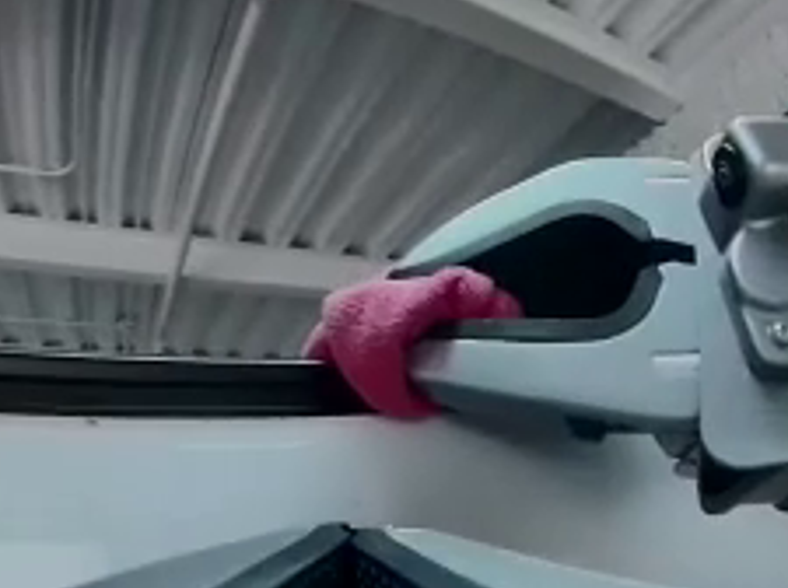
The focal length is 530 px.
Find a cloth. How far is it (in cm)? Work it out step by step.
Position in the image: (404, 330)
Edges: (350, 390), (459, 267)
Apparent span = √((459 - 350)² + (390 - 267)²) = 164 px
Actual span ≈ 5.4 cm
Distance from the camera = focal length · actual span / apparent span = 530 · 5.4 / 164 = 17.5 cm
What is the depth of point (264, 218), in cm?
227.4
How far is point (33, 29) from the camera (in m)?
1.233
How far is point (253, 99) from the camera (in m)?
1.647
